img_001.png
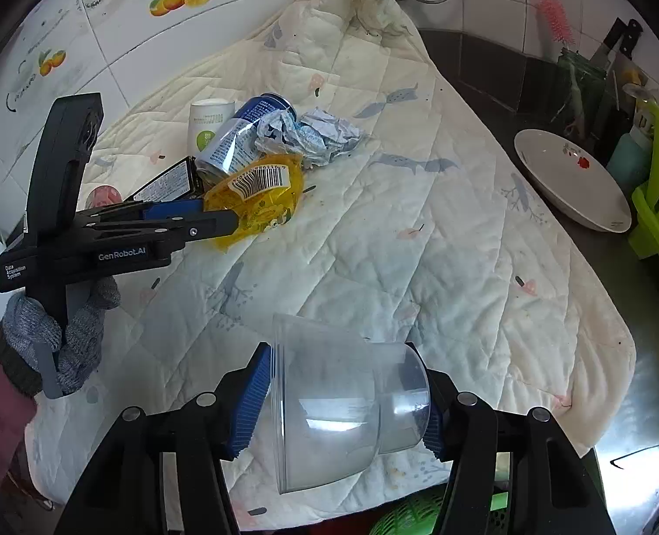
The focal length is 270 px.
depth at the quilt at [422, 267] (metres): 0.19
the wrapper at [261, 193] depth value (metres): 0.19
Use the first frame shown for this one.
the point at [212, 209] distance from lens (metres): 0.20
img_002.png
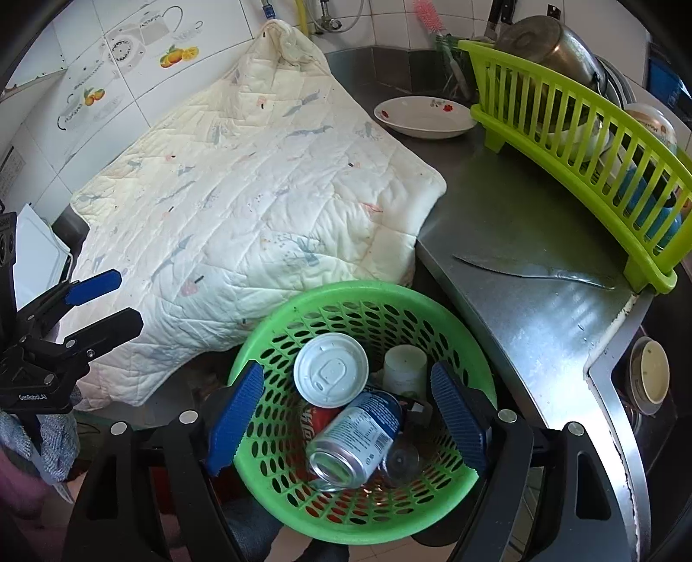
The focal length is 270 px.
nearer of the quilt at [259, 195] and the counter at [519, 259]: counter
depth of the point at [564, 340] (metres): 0.19
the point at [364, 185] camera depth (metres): 0.31
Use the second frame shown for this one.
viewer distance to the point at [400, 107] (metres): 0.42
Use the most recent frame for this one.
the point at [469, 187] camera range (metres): 0.30
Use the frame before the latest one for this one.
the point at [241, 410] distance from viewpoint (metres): 0.07
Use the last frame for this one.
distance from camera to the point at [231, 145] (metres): 0.47
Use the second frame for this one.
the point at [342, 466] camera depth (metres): 0.20
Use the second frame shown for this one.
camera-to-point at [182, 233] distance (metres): 0.34
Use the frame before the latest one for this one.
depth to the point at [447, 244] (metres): 0.20
